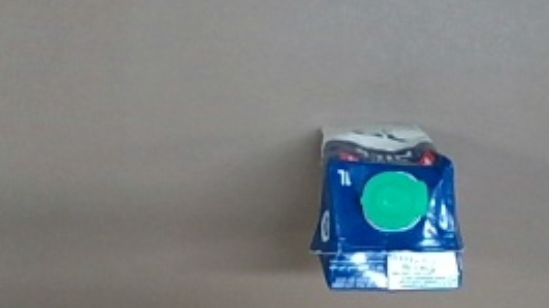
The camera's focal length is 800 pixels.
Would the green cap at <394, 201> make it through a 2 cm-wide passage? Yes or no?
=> no
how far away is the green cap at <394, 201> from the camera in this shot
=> Looks like 43.2 cm.
